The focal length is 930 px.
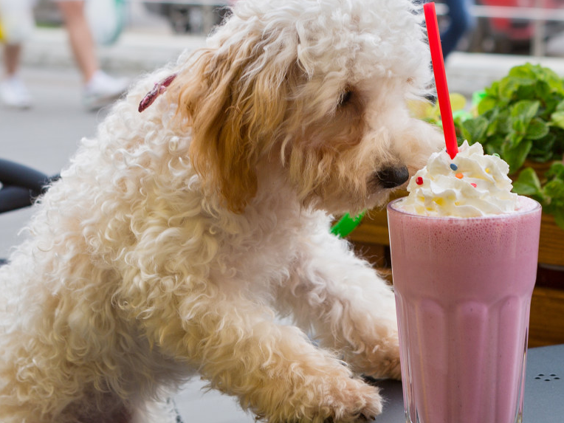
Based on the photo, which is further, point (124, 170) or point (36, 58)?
point (36, 58)

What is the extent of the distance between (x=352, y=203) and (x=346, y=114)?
134mm

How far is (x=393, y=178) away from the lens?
1327 millimetres

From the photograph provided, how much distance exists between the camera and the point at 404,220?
1.05m

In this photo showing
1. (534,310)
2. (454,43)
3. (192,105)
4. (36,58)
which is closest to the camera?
(192,105)

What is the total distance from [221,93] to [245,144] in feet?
0.27

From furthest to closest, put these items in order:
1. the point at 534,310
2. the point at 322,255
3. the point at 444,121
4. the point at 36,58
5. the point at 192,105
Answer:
the point at 36,58 > the point at 534,310 > the point at 322,255 > the point at 192,105 > the point at 444,121

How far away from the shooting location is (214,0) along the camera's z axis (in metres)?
8.62

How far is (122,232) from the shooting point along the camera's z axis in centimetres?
145

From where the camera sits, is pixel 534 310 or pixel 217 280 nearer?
pixel 217 280

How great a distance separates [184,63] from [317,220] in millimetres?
349

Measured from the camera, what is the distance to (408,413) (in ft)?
3.81

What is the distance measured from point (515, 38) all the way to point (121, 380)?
7.46m

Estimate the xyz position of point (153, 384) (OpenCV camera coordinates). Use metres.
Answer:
(-0.22, 0.30, 1.65)

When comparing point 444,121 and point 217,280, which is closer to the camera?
point 444,121

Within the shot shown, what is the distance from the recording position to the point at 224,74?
4.50 ft

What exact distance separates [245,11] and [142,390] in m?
0.70

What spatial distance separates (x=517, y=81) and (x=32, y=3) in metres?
5.84

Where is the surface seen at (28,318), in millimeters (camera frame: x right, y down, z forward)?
(-419, 177, 1561)

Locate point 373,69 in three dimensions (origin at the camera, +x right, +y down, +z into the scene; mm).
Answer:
(133, -208, 1356)

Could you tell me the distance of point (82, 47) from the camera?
6.80 metres

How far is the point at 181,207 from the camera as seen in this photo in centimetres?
142

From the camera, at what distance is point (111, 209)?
4.82 feet
